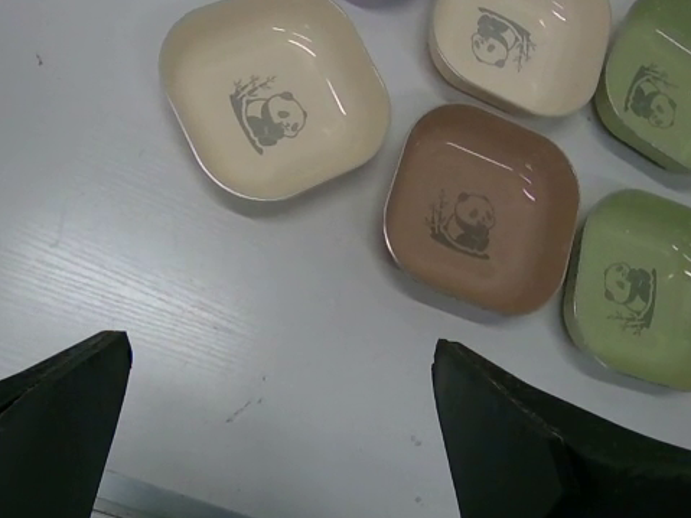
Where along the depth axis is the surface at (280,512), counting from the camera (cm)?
36.7 cm.
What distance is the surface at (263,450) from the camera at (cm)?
37.0 cm.
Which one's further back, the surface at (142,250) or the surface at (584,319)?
The surface at (584,319).
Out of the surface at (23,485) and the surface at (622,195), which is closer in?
The surface at (23,485).
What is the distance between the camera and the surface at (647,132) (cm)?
50.8 cm.
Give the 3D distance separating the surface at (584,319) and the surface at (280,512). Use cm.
27.5 cm.
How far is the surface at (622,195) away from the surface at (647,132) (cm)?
8.7 cm.
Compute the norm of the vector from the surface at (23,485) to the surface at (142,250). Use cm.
29.7 cm.
